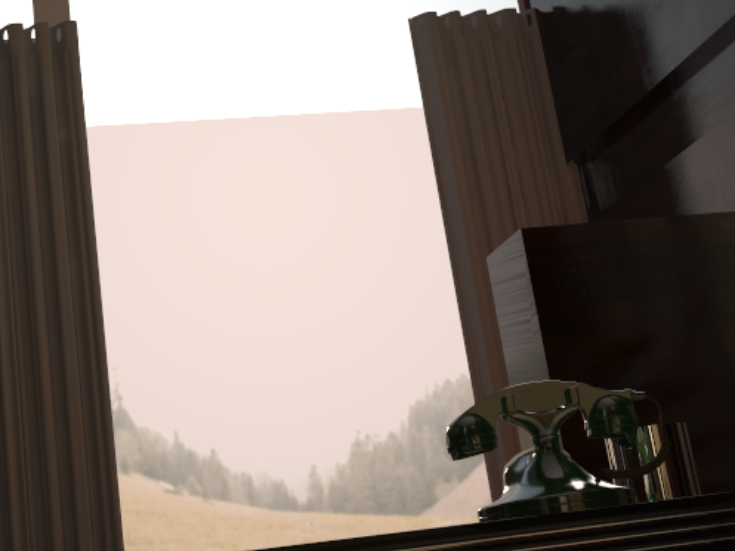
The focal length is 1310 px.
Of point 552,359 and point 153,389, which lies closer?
point 552,359

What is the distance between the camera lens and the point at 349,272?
22.3ft

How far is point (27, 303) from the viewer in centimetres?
567

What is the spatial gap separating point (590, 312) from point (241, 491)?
305 cm

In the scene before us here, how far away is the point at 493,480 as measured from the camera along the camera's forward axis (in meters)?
6.05

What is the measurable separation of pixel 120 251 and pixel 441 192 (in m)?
1.63

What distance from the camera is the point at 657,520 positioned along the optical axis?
1.20 m

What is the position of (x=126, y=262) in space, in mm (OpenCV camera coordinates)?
(-1212, -65, 6536)

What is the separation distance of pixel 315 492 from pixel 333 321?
0.87 meters

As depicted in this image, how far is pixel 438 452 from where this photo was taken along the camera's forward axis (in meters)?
6.67

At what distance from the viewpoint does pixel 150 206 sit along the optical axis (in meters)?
6.64

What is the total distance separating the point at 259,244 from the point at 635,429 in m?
5.49

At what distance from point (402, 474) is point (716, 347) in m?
2.99

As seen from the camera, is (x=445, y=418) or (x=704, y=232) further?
(x=445, y=418)

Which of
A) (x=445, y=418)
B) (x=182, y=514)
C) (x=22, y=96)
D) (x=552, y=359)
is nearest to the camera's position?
(x=552, y=359)

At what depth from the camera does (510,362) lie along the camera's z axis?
3.95m

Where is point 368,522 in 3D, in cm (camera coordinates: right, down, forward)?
(0, 120, 649)

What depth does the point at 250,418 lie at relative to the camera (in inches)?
255

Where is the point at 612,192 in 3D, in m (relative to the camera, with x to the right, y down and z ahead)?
(1.13, -0.39, 6.15)

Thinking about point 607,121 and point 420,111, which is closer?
point 607,121

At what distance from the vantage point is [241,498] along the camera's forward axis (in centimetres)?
637

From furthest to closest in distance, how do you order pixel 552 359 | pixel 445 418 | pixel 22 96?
pixel 445 418
pixel 22 96
pixel 552 359

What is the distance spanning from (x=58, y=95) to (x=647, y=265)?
319 cm
